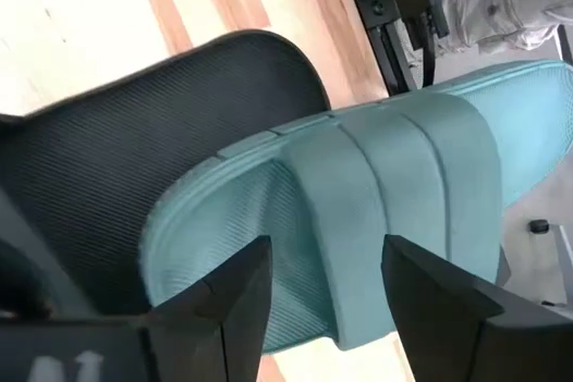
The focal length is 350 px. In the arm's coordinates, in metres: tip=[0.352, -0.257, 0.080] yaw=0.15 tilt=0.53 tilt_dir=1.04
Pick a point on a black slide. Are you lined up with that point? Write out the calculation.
Black slide: pixel (111, 153)
Where the gripper would land: (312, 246)
Gap right in the image ≈ -0.069 m
Gap up in the image ≈ 0.034 m
Image right, in the arm's axes = (cos(yaw), sin(yaw)) = (cos(0.15), sin(0.15)) = (0.989, 0.149)
Image up, in the arm's axes = (-sin(yaw), cos(yaw)) = (-0.149, 0.989)
Move = gap right · image right + gap up · image up = -0.069 · (0.989, 0.149) + 0.034 · (-0.149, 0.989) = (-0.073, 0.023) m
New position = tip + move = (0.352, -0.257) + (-0.073, 0.023) = (0.279, -0.234) m
Distance to move = √((-0.073)² + 0.023²) = 0.077 m
Lined up (within 0.02 m)? 0.077 ≥ 0.02, so no
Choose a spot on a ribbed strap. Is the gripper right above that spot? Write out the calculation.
Ribbed strap: pixel (404, 144)
Where the gripper would land: (312, 246)
Gap right in the image ≈ 0.033 m
Gap up in the image ≈ 0.037 m
Image right, in the arm's axes = (cos(yaw), sin(yaw)) = (cos(0.15), sin(0.15)) = (0.989, 0.149)
Image up, in the arm's axes = (-sin(yaw), cos(yaw)) = (-0.149, 0.989)
Move = gap right · image right + gap up · image up = 0.033 · (0.989, 0.149) + 0.037 · (-0.149, 0.989) = (0.027, 0.042) m
New position = tip + move = (0.352, -0.257) + (0.027, 0.042) = (0.379, -0.215) m
Distance to move = √(0.027² + 0.042²) = 0.050 m
Lined up (within 0.02 m)? 0.050 ≥ 0.02, so no
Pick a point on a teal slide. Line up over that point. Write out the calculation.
Teal slide: pixel (382, 175)
Where the gripper would land: (312, 246)
Gap right in the image ≈ 0.024 m
Gap up in the image ≈ 0.025 m
Image right, in the arm's axes = (cos(yaw), sin(yaw)) = (cos(0.15), sin(0.15)) = (0.989, 0.149)
Image up, in the arm's axes = (-sin(yaw), cos(yaw)) = (-0.149, 0.989)
Move = gap right · image right + gap up · image up = 0.024 · (0.989, 0.149) + 0.025 · (-0.149, 0.989) = (0.020, 0.028) m
New position = tip + move = (0.352, -0.257) + (0.020, 0.028) = (0.372, -0.229) m
Distance to move = √(0.020² + 0.028²) = 0.034 m
Already lined up (within 0.02 m)? 0.034 ≥ 0.02, so no
